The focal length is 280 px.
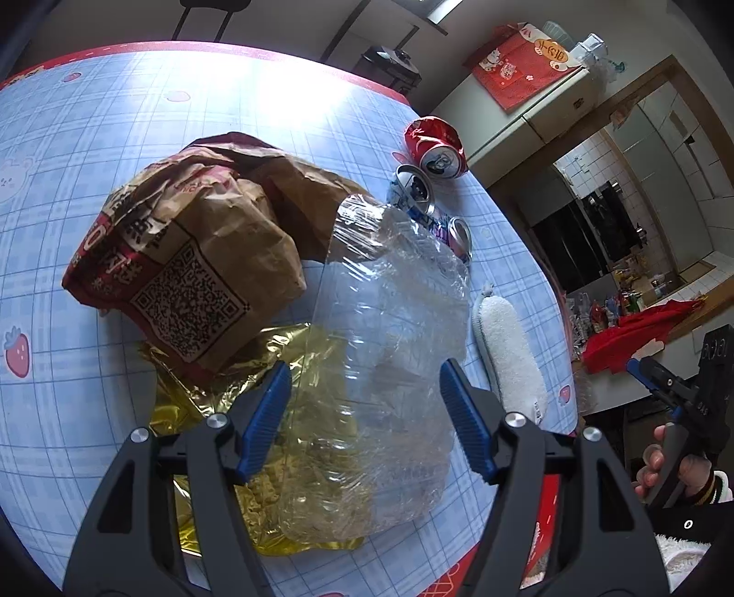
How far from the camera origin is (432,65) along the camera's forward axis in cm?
120.9

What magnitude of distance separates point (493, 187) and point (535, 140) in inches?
20.94

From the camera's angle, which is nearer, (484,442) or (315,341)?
(484,442)

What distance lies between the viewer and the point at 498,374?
238mm

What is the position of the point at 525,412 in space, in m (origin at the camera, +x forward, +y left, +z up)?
(0.227, -0.154, -0.114)

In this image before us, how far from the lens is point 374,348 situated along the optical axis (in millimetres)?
115

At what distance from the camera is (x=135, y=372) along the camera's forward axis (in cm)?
10.2

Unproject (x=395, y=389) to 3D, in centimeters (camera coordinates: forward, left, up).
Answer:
(11.8, -1.2, -4.1)

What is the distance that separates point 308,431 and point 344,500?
0.04 metres

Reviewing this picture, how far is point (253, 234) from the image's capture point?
0.10 metres

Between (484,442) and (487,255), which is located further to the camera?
(487,255)

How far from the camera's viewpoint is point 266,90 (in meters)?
0.24

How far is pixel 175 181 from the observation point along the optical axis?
0.09 m

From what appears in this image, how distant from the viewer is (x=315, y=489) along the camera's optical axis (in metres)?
0.10

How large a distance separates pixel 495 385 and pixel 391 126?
0.36 metres

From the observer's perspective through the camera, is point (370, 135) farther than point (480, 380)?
Yes

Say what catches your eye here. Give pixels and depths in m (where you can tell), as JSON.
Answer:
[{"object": "crumpled clear plastic container", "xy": [390, 330]}, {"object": "brown paper bag", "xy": [207, 257], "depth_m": 0.089}, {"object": "gold foil wrapper", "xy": [197, 404], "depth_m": 0.097}]
